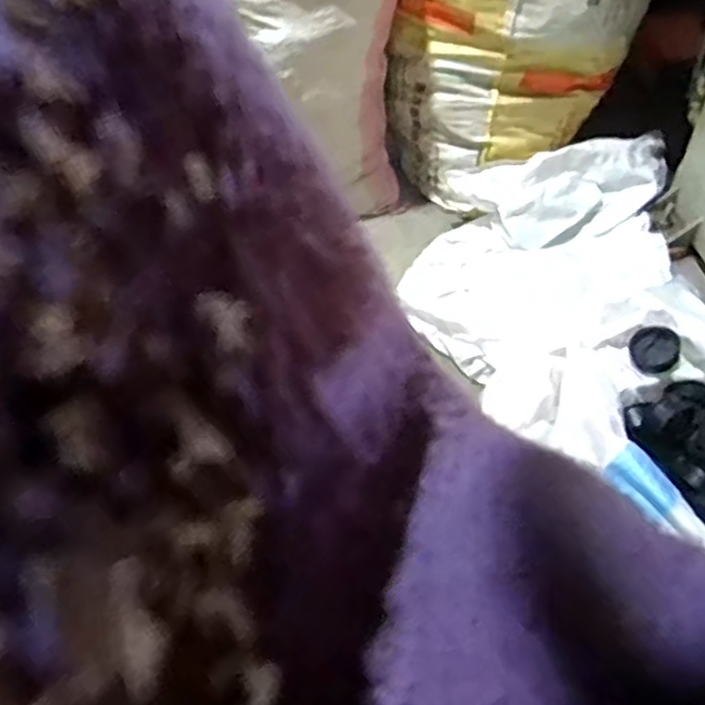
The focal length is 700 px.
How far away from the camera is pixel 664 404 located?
3.283 ft

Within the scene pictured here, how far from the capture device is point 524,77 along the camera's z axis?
1347 mm

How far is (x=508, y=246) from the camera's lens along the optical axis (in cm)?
140.4

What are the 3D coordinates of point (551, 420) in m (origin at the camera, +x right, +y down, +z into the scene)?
(0.310, 0.106, 1.089)

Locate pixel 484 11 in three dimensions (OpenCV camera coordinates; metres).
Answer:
(0.241, -0.622, 1.276)

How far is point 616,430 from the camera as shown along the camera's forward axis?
870 mm

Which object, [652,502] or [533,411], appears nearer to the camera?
[652,502]

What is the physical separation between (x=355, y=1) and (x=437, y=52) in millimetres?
237

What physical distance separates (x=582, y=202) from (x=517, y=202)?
0.515 feet

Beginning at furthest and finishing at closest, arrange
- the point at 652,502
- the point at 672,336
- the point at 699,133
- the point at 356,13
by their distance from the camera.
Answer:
the point at 699,133 → the point at 356,13 → the point at 672,336 → the point at 652,502

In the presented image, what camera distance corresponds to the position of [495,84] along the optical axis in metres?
1.369

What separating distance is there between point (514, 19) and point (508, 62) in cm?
8.5

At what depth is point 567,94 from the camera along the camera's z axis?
140.3 cm

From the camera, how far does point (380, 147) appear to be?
4.879 feet

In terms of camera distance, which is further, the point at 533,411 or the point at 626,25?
the point at 626,25

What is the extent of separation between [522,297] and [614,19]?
529 mm

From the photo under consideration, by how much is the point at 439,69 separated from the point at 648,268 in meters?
0.562

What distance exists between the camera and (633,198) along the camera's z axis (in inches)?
55.70

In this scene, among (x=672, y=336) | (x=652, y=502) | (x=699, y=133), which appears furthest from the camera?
(x=699, y=133)

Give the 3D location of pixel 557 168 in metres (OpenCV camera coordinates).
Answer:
(0.411, -0.368, 1.399)

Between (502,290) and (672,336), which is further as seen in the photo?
(502,290)

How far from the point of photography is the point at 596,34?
4.264 feet

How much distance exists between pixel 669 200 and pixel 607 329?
0.463 m
